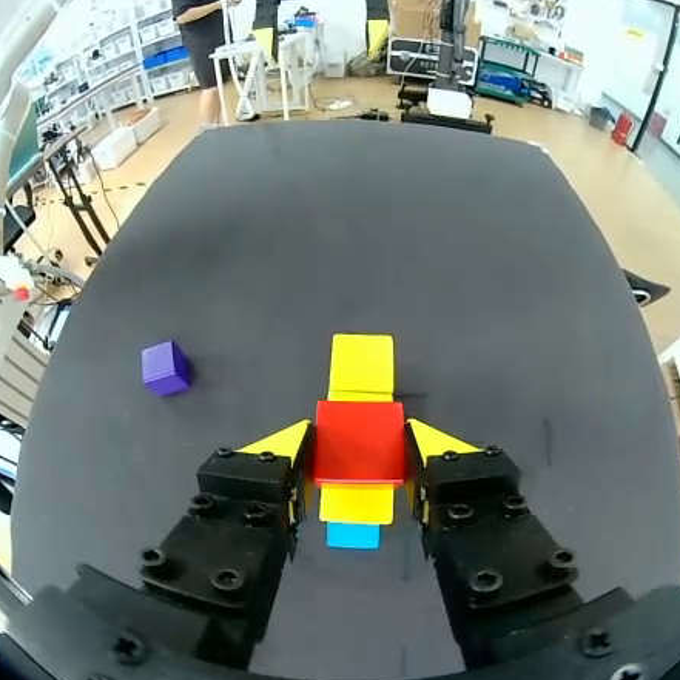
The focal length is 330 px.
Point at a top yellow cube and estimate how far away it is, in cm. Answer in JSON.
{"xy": [363, 360], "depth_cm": 15.6}
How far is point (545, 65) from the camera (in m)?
2.631
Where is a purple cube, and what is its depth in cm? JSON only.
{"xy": [164, 363], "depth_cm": 20.9}
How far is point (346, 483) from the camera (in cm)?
9.9
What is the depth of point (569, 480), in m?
0.191
